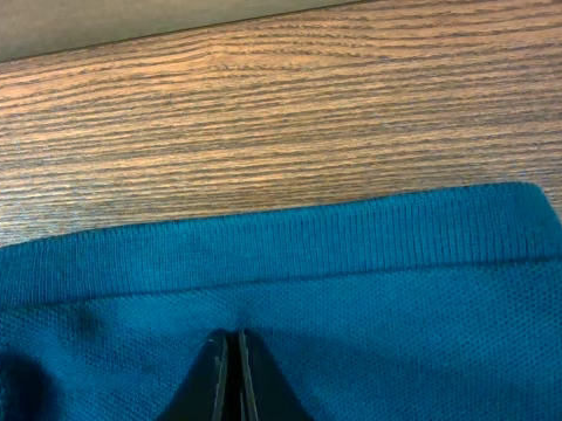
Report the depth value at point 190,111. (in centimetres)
Roughly 11.8 centimetres.
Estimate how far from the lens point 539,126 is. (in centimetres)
I'd say 11.9 centimetres.
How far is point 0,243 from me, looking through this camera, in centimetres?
I'd estimate 10.8 centimetres.
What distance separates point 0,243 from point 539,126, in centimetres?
approx 16.6 centimetres
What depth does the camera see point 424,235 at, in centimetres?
Maybe 10.3 centimetres.
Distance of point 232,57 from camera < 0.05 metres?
No.
